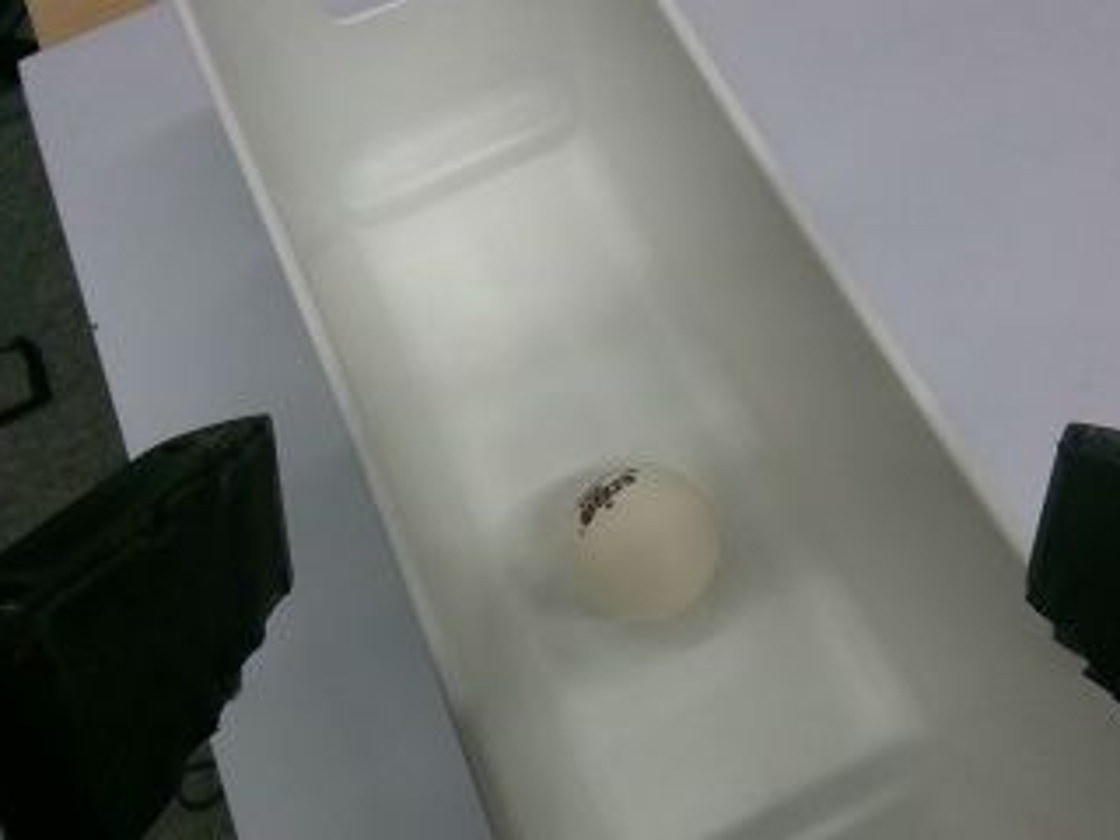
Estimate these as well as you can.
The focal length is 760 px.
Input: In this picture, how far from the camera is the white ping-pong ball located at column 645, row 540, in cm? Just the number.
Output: 18.4
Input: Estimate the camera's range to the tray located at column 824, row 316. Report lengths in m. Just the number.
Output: 0.151
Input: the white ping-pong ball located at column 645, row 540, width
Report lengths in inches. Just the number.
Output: 1.5
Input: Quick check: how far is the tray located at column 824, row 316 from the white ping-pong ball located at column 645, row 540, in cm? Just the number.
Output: 6.8
